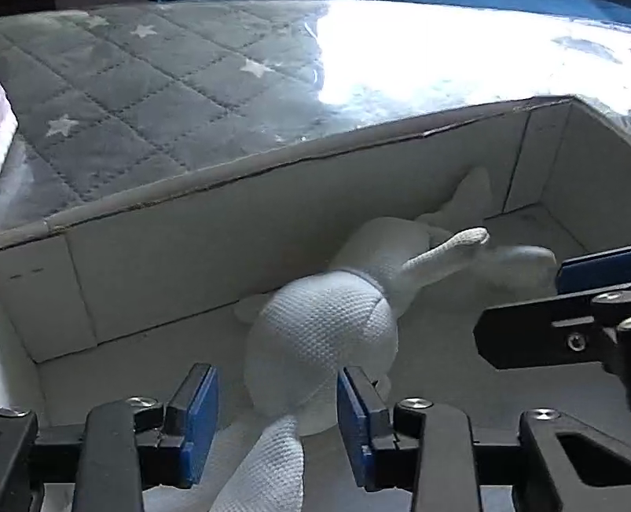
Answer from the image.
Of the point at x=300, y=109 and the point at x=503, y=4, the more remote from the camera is the point at x=503, y=4.
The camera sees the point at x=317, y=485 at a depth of 195 mm.
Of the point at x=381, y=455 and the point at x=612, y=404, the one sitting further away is the point at x=612, y=404.
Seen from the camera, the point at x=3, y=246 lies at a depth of 175 mm.
